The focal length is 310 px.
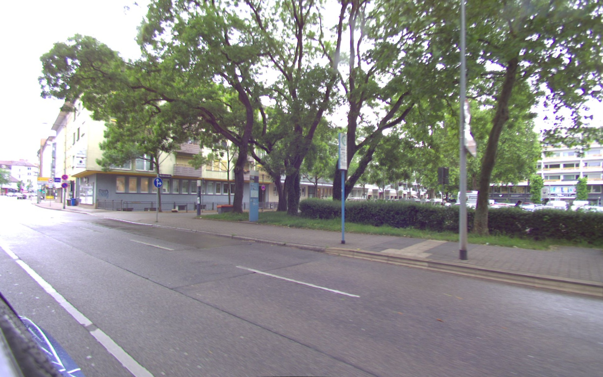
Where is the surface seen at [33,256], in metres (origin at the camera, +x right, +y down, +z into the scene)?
(-6.25, 1.60, 7.45)

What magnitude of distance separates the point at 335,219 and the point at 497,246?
6635 mm

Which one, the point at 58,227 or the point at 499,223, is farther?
the point at 58,227

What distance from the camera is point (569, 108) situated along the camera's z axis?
14098 millimetres

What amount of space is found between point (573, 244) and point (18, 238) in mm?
17912

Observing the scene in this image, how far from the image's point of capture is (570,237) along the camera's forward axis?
10.7 metres

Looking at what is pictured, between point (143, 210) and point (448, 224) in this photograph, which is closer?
point (448, 224)

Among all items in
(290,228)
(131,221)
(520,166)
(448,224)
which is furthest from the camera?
(520,166)

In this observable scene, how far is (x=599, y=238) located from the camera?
1019 centimetres

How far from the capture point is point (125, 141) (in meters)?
24.2

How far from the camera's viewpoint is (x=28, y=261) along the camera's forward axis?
682 cm

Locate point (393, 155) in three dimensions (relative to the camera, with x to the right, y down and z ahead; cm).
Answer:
(620, -198, 2021)

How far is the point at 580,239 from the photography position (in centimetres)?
1041

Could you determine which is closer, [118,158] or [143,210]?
[118,158]

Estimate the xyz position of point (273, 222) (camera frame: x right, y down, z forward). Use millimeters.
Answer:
(-1218, 1755, 16035)

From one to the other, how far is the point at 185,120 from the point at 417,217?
48.9 feet

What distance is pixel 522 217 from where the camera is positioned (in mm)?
11440

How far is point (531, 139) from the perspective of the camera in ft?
156

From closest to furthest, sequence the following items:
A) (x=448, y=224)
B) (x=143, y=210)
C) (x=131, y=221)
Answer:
(x=448, y=224) < (x=131, y=221) < (x=143, y=210)

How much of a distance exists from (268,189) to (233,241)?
4074cm

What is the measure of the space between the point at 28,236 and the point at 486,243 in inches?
606

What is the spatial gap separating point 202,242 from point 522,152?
5216 centimetres

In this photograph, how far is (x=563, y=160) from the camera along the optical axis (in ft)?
260
